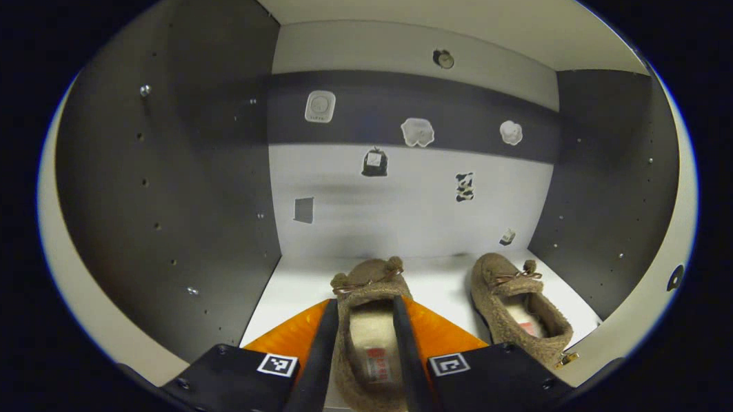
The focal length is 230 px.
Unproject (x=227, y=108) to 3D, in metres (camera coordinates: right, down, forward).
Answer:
(-0.139, -0.110, 0.168)

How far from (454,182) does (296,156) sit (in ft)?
0.934

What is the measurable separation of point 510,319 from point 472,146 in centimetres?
32.4

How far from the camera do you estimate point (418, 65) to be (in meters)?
0.290

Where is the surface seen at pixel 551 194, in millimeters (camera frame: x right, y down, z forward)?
(401, -26, 352)

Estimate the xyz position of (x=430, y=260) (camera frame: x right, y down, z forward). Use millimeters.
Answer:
(129, 125, 418)

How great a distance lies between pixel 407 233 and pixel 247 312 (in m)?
0.316

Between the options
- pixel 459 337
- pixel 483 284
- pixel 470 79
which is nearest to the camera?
pixel 459 337

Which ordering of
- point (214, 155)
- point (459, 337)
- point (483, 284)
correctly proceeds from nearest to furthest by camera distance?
point (459, 337), point (214, 155), point (483, 284)

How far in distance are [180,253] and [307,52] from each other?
0.357 m

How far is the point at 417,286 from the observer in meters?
0.330

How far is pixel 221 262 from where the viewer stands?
0.178 meters

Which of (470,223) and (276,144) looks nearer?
(276,144)

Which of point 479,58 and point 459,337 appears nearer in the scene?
point 459,337

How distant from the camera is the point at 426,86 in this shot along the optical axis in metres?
0.308

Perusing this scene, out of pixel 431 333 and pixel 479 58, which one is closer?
pixel 431 333

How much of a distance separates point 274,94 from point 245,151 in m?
0.142

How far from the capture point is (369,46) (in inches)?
10.66

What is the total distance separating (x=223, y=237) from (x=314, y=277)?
0.642 ft

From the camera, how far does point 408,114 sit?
327mm

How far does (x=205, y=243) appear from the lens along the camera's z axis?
153 mm

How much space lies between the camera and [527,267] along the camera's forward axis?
224mm

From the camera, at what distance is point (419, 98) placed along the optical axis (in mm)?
316
